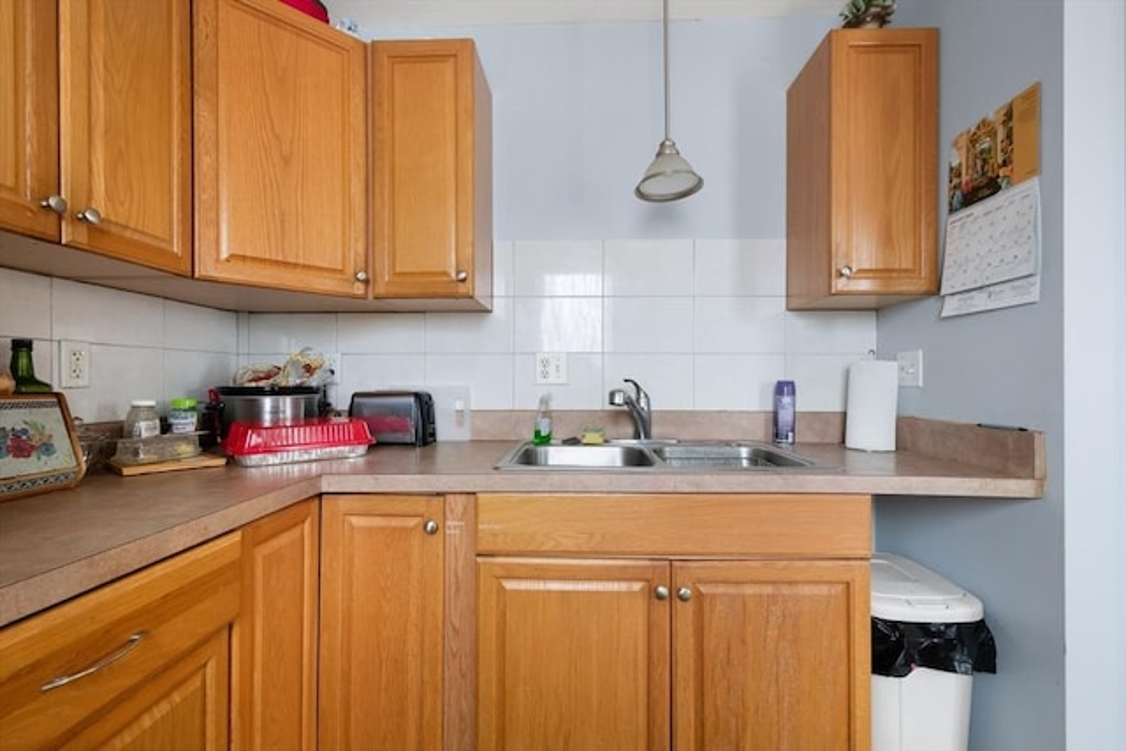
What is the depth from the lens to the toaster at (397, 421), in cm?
154.7
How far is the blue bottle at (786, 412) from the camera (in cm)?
162.2
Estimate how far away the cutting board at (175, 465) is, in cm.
112.7
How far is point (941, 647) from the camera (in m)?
1.105
